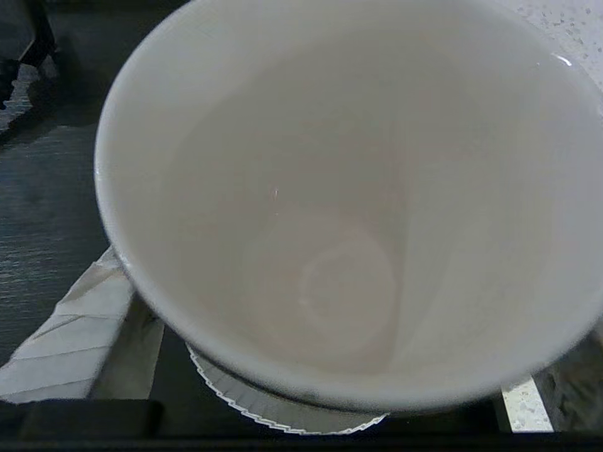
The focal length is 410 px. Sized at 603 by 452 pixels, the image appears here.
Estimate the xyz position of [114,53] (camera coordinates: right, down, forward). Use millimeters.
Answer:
(-94, -87, 201)

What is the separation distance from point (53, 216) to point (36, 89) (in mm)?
68

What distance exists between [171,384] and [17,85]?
0.162 metres

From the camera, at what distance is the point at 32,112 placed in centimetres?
18.9

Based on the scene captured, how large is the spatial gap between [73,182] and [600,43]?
28.3 centimetres

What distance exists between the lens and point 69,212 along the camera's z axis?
0.176 m

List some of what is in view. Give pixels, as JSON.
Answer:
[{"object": "black cup", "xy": [361, 188]}, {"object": "fluted white saucer", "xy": [273, 407]}]

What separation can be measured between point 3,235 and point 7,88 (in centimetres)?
6.9

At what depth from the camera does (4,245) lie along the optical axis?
16.9 centimetres

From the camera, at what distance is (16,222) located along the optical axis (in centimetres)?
17.3

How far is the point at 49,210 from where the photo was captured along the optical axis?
0.574 feet

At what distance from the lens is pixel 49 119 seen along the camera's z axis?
0.188 meters

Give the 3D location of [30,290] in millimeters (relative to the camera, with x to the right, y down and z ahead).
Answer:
(-112, 27, 165)

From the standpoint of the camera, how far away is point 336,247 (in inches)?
5.24

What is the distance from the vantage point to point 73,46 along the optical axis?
0.657 ft
